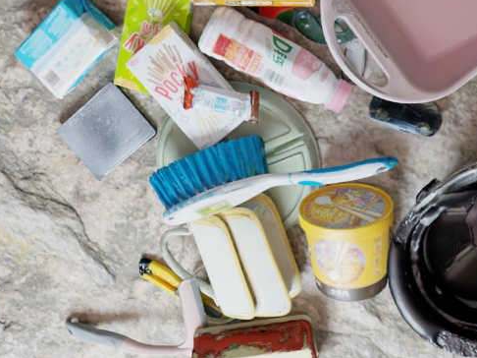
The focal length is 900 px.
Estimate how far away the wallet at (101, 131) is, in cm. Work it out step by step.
Edge pixels: (77, 156), (135, 105)
Physical span across the line of sight ≈ 10.7 cm
Apparent span = √((135 - 77)² + (156 - 105)²) = 77 px
Distance from the camera = focal length · physical span / apparent span = 900 · 10.7 / 77 = 125.1 cm
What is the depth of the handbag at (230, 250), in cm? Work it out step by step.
Edge pixels: (166, 264), (281, 219)
Physical span across the line of sight ≈ 16.5 cm
Apparent span = √((281 - 166)² + (264 - 219)²) = 123 px
Distance from the camera = focal length · physical span / apparent span = 900 · 16.5 / 123 = 120.7 cm
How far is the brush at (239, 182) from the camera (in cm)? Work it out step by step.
Edge pixels: (163, 216), (396, 158)
Physical span across the line of sight ≈ 29.9 cm
Apparent span = √((396 - 163)² + (216 - 158)²) = 240 px
Distance from the camera = focal length · physical span / apparent span = 900 · 29.9 / 240 = 112.1 cm
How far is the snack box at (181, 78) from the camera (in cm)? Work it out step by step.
Edge pixels: (148, 42), (232, 131)
Physical span across the line of sight ≈ 15.7 cm
Apparent span = √((232 - 148)² + (131 - 42)²) = 122 px
Distance from the camera = focal length · physical span / apparent span = 900 · 15.7 / 122 = 115.8 cm
